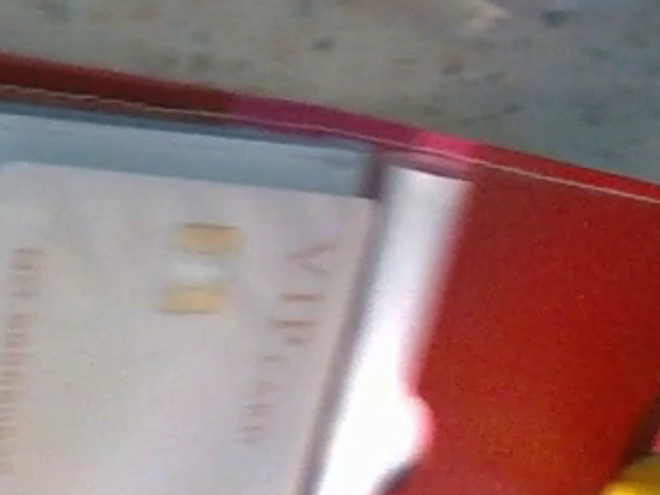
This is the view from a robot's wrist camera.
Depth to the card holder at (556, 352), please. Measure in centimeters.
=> 14.9 centimeters.
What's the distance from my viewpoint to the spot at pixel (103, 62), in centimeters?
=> 10.0 centimeters.
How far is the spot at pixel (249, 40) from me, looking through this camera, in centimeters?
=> 11.1 centimeters.
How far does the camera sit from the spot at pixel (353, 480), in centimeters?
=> 14.0 centimeters.
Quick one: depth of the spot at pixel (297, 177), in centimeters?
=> 10.9 centimeters.
